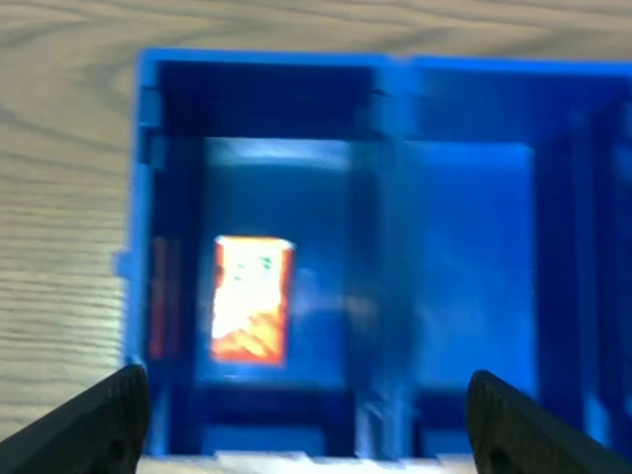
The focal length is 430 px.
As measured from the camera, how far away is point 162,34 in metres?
0.250

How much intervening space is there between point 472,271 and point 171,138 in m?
0.174

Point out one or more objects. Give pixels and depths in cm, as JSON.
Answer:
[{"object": "orange candy", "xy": [250, 299], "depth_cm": 22.2}, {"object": "tray", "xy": [270, 73], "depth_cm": 17.6}]

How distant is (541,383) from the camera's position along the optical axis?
0.228 m

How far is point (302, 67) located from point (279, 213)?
89 millimetres

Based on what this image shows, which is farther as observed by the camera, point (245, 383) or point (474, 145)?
point (474, 145)

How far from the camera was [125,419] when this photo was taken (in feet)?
0.288

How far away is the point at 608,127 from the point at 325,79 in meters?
0.127

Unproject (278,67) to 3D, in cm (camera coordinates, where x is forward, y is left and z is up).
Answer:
(17.2, 1.5, 6.9)

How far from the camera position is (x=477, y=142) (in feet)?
0.821

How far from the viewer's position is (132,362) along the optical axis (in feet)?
0.477

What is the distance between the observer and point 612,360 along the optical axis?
0.608 ft

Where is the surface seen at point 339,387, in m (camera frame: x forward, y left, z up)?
(0.231, -0.012, -0.082)

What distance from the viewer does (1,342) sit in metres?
0.227

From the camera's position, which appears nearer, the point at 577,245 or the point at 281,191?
the point at 577,245

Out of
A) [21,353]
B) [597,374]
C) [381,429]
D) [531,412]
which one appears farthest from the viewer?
[21,353]

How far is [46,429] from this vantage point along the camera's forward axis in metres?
0.067

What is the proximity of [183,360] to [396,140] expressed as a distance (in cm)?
13.9
